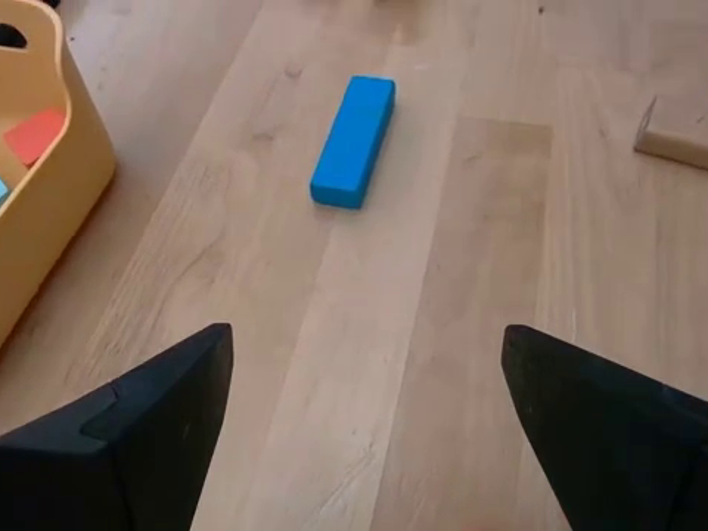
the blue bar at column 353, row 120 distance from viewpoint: 9.5 in
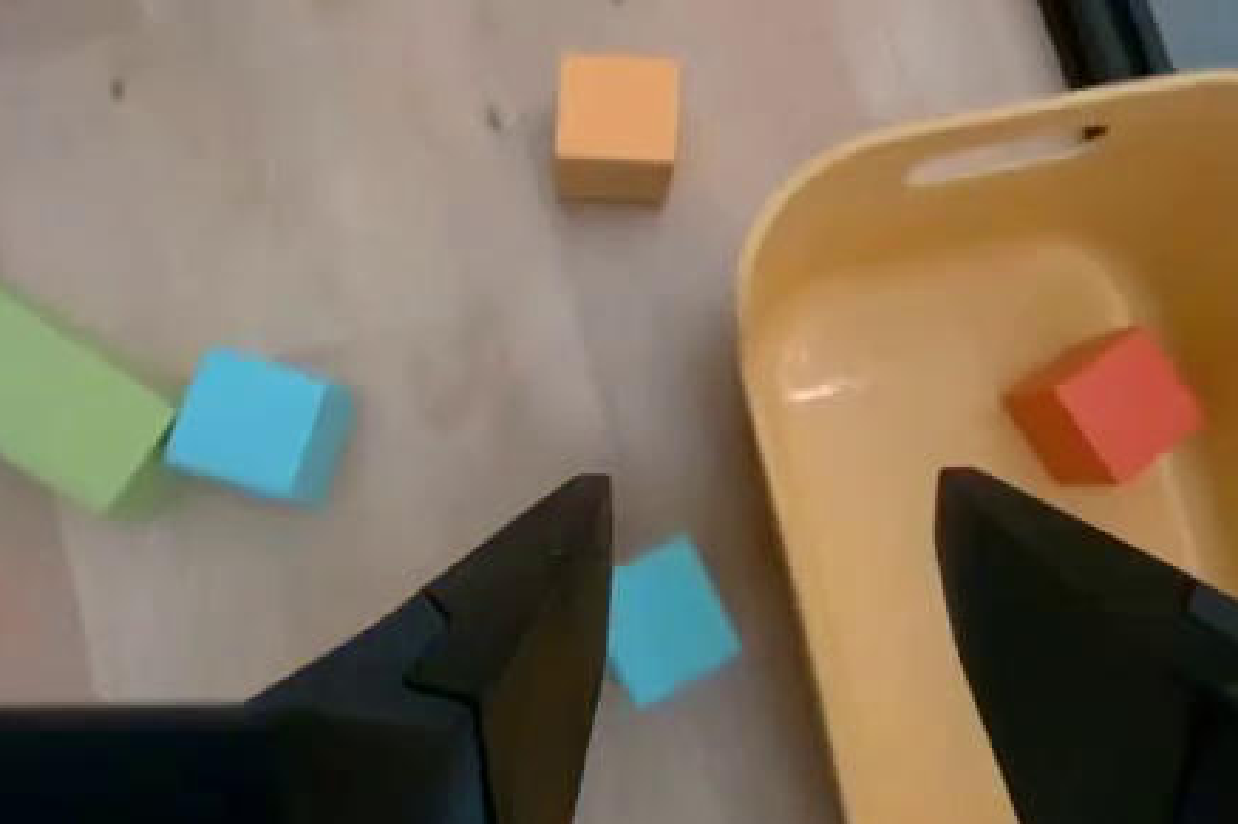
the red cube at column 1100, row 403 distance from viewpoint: 8.9 in
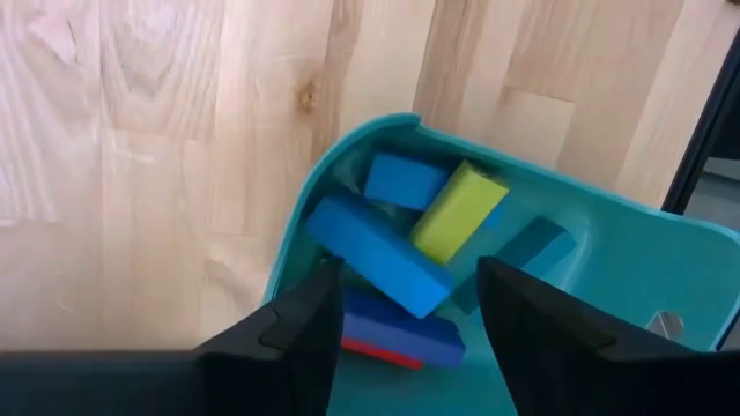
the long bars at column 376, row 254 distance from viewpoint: 7.0 in
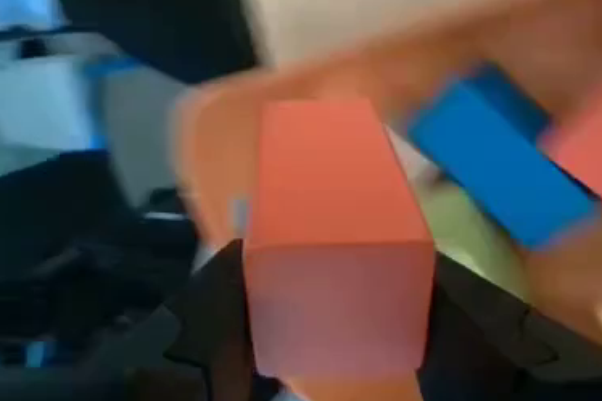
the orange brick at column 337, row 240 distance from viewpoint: 3.2 in
